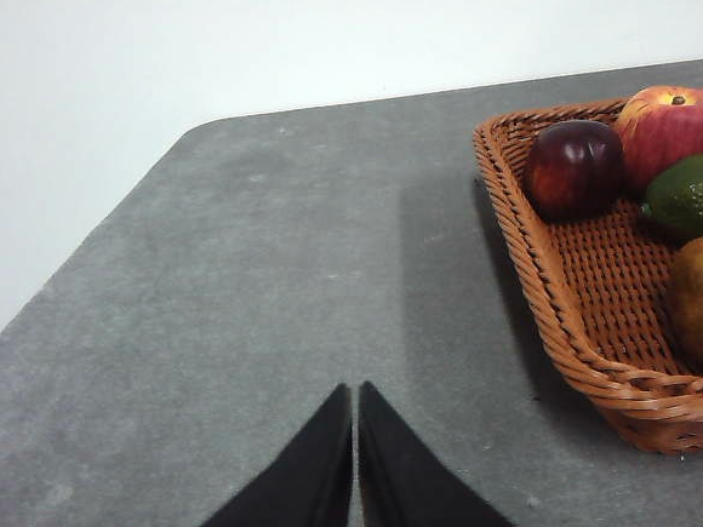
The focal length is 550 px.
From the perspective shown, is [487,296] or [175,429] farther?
[487,296]

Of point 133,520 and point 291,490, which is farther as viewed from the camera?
point 133,520

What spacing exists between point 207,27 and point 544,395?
1.983 feet

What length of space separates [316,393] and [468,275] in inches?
5.12

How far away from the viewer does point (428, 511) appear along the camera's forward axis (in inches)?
2.91

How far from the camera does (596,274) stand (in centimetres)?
32.0

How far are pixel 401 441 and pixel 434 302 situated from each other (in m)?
0.246

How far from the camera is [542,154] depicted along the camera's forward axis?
1.148ft

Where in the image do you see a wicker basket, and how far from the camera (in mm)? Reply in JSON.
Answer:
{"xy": [565, 339], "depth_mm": 214}

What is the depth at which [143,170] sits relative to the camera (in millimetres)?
766

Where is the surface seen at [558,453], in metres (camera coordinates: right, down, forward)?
(0.088, 0.081, 0.235)

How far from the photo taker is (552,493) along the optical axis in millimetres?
220

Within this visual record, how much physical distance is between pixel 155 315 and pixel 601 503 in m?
0.278

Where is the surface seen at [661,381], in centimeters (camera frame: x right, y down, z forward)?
(10.4, 4.0, 18.6)

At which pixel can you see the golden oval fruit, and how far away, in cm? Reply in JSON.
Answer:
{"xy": [701, 302], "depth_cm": 24.1}

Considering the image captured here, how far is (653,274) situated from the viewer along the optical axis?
31.3 centimetres

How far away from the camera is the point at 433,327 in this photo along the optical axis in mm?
316

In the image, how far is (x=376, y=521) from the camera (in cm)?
9.7

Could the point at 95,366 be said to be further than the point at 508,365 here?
Yes
